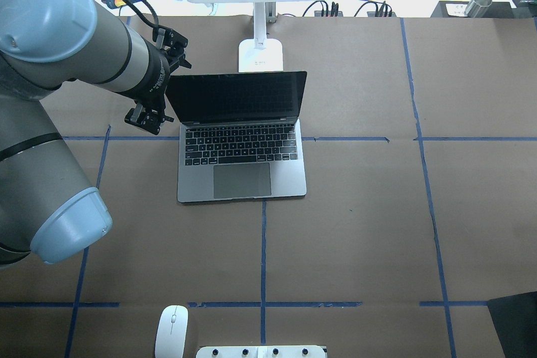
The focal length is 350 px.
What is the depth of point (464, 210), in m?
0.831
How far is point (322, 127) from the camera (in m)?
0.910
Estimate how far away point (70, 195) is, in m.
0.328
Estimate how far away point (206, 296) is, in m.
0.761
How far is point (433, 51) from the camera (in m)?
0.996
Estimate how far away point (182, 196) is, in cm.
83.3
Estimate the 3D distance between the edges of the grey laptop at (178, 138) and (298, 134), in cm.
30.3
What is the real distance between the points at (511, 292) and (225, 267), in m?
0.631
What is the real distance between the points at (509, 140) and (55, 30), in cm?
99.8
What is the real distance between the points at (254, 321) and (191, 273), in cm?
17.2
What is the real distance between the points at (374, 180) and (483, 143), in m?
0.308
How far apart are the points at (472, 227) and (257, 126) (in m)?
0.568
